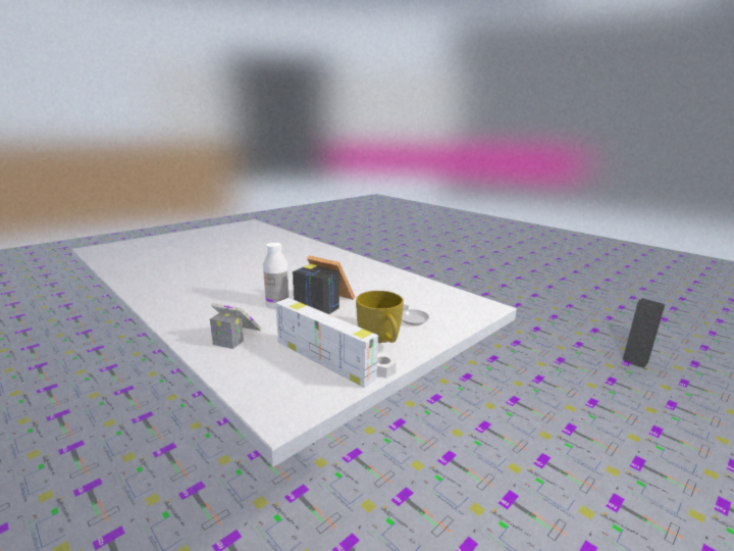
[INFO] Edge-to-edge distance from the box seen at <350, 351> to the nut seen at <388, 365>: 0.5 centimetres
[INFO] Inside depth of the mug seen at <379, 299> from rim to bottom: 7.0 centimetres
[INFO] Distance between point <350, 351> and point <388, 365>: 7.2 centimetres
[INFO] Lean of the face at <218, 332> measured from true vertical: 0°
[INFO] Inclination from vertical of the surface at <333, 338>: 0°
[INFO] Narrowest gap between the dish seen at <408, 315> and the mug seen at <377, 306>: 2.1 centimetres
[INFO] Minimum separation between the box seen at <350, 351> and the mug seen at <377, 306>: 7.8 centimetres
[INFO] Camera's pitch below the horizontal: 20°
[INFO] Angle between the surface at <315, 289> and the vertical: 0°
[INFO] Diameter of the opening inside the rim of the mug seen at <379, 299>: 8.5 centimetres
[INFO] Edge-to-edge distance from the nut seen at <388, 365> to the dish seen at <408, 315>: 14.9 centimetres
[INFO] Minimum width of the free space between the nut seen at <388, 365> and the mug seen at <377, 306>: 3.7 centimetres
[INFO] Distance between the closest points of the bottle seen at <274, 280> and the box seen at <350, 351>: 13.3 centimetres
